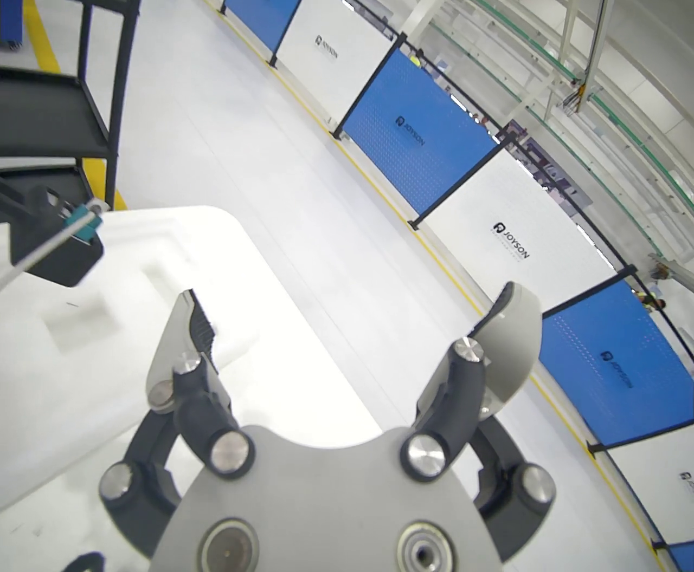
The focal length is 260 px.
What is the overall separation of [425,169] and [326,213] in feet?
4.48

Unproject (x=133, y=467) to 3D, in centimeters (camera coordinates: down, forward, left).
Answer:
(5.1, 6.8, 5.4)

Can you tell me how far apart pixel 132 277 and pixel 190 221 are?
4.49 inches

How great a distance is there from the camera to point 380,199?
2865mm

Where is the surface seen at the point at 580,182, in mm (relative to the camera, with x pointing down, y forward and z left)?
(-1413, 3486, -3613)

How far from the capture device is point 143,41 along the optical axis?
6.618 feet

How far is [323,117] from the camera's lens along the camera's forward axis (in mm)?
3157

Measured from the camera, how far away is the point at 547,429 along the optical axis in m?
2.04

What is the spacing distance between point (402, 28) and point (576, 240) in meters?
2.61

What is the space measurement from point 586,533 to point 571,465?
0.49 metres

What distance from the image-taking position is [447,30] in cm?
348.6

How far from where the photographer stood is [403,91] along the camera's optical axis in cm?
255.2

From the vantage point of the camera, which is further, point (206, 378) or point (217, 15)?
point (217, 15)

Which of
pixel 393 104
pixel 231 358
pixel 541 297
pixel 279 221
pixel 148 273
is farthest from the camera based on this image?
pixel 393 104

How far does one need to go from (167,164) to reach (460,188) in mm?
2454

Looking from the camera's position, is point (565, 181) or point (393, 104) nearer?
point (393, 104)

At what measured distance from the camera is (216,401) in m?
0.08

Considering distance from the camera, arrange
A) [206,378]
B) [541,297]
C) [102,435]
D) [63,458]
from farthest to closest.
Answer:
1. [541,297]
2. [102,435]
3. [63,458]
4. [206,378]

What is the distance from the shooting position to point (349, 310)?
5.001ft

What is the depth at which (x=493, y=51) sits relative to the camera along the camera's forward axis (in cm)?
337.3

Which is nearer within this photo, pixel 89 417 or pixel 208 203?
pixel 89 417

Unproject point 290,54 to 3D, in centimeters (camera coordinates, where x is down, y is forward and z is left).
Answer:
(-279.0, 310.5, 51.3)

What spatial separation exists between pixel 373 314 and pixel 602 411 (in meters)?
2.62
